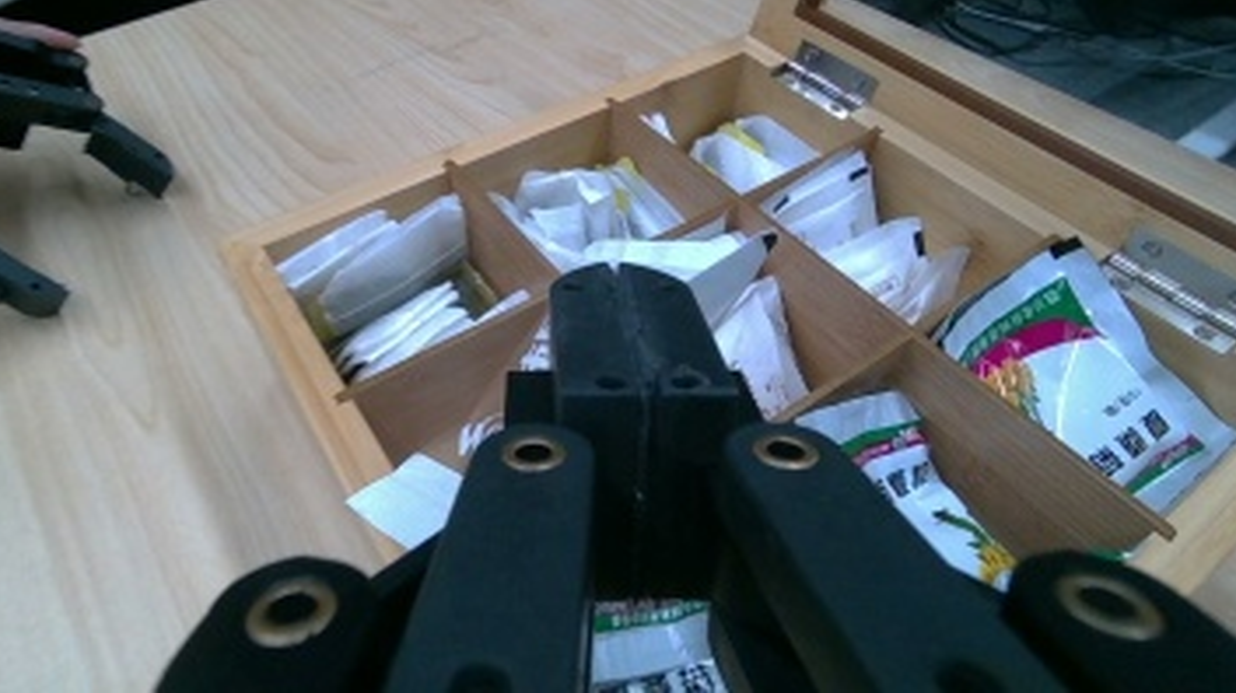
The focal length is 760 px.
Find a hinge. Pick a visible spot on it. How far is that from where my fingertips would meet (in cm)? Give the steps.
Where the fingertips would meet: pixel (611, 331), depth ≈ 11.2 cm
Hinge: pixel (1164, 281), depth ≈ 22.3 cm
Forward = object depth − fingertip depth = 22.3 − 11.2 = 11.1 cm
Right of the fingertips ≈ 17.3 cm
Down from the fingertips ≈ -0.6 cm
Distance = √(forward² + right² + down²) = √(11.1² + 17.3² + (-0.6)²) = 20.6 cm
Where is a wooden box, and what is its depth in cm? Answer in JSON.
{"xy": [1003, 159], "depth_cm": 25.5}
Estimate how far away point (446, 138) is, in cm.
40.0
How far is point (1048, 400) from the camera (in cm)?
21.6
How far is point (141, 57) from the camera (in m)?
0.461
